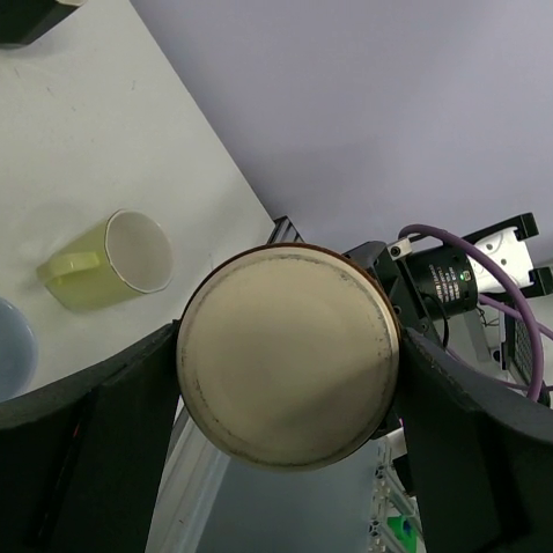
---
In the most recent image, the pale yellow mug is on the left.
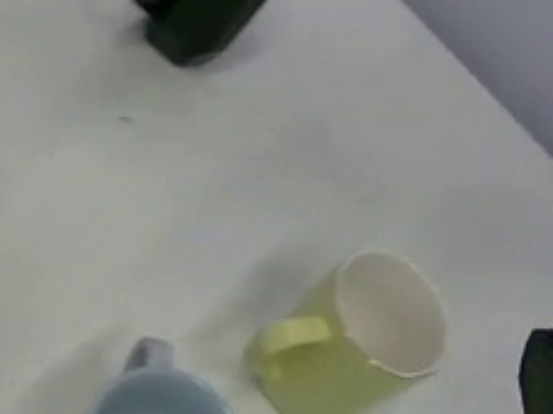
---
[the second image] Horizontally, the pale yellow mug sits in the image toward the right.
